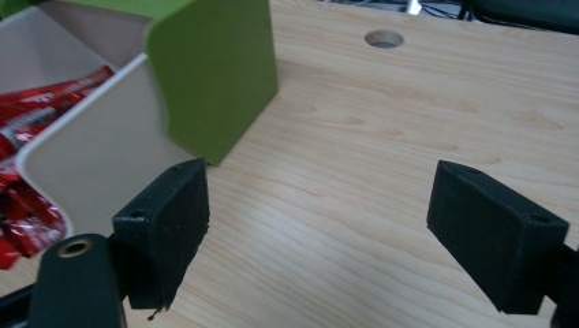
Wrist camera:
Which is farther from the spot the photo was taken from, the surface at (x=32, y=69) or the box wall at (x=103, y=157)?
the surface at (x=32, y=69)
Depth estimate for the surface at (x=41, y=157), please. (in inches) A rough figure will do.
5 inches
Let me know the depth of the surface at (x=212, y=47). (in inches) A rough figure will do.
8 inches
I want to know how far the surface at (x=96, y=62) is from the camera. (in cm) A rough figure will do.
27 centimetres
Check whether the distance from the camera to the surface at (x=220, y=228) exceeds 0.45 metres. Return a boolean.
false
